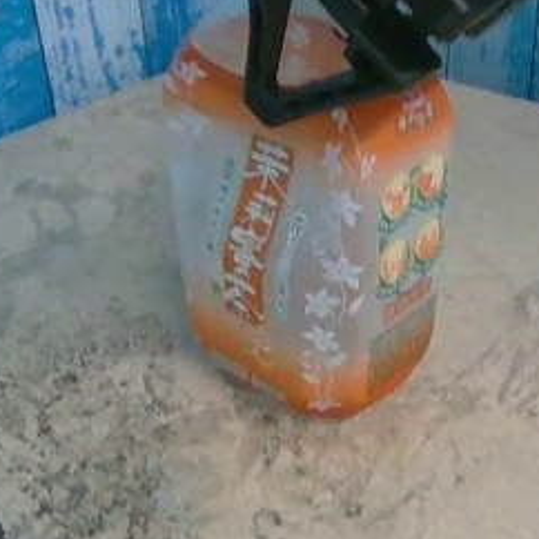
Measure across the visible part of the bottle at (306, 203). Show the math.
Real size: about 10.3 cm
Opposite edges: (174, 193), (441, 215)
Size in the image = sqrt((441 - 174)^2 + (215 - 193)^2) = 268 px
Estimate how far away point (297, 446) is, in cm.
34.8
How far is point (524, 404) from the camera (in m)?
0.376
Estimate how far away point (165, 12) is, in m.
0.697
